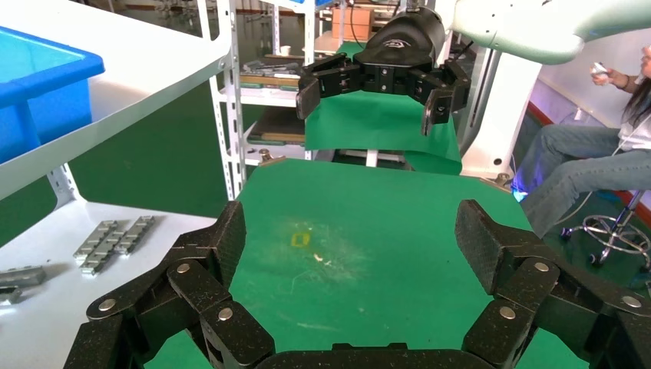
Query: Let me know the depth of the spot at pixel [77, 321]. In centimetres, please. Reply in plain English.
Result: From the viewpoint of this photo, the spot at pixel [77, 321] is 54.5 cm away.
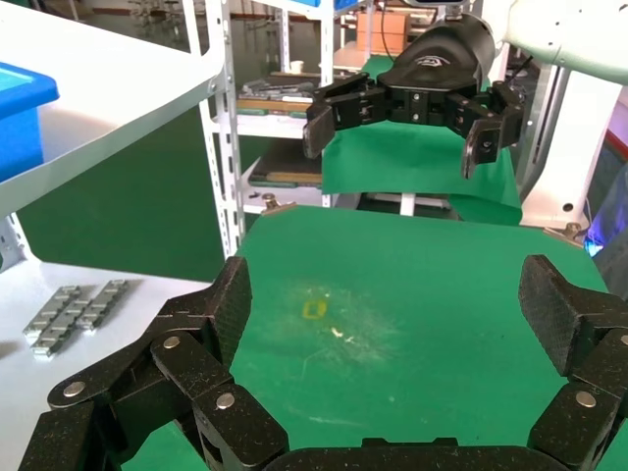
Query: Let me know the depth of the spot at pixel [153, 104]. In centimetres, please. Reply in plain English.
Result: From the viewpoint of this photo, the spot at pixel [153, 104] is 47.8 cm away.
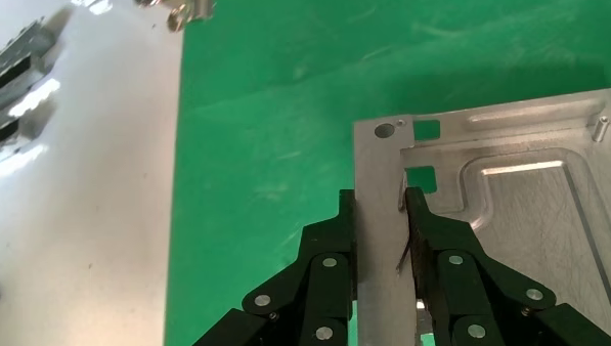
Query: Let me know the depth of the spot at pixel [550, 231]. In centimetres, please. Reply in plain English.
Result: From the viewpoint of this photo, the spot at pixel [550, 231] is 15.7 cm away.
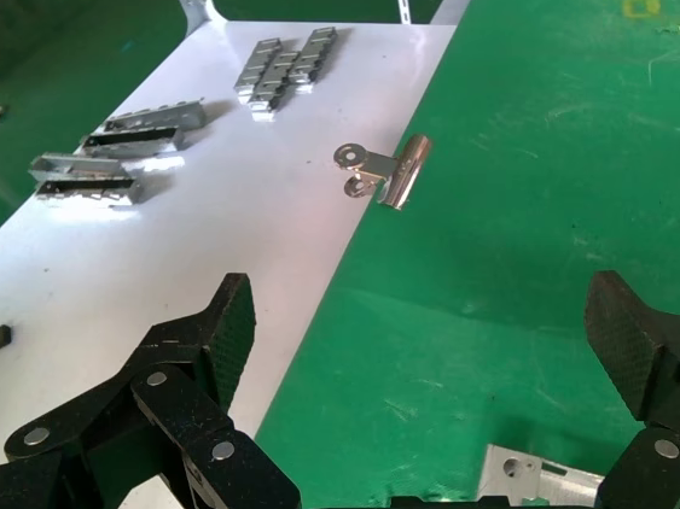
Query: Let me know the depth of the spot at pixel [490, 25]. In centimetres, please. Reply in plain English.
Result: From the viewpoint of this photo, the spot at pixel [490, 25] is 46.8 cm away.
